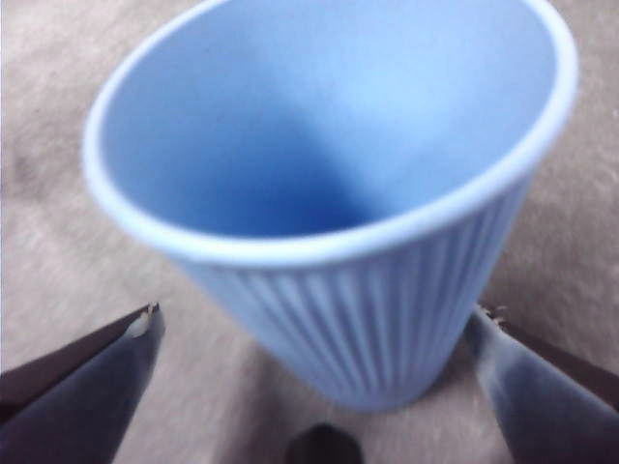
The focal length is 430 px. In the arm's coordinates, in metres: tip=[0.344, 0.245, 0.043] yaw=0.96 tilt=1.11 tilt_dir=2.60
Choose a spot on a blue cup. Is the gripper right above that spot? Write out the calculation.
Blue cup: pixel (327, 157)
Spot straight below the gripper: (326, 358)
Offset right in the picture ≈ 0.007 m
Offset up in the picture ≈ 0.034 m
Picture right, in the arm's axes = (cos(yaw), sin(yaw)) = (cos(0.96), sin(0.96)) = (0.574, 0.819)
Picture up, in the arm's axes = (-sin(yaw), cos(yaw)) = (-0.819, 0.574)
Move = offset right × picture right + offset up × picture up = 0.007 × (0.574, 0.819) + 0.034 × (-0.819, 0.574) = (-0.024, 0.025) m
Goal = tip + move = (0.344, 0.245) + (-0.024, 0.025) = (0.320, 0.270) m
Length of the move = √((-0.024)² + 0.025²) = 0.035 m
Lined up (within 0.02 m)? 0.035 ≥ 0.02, so no
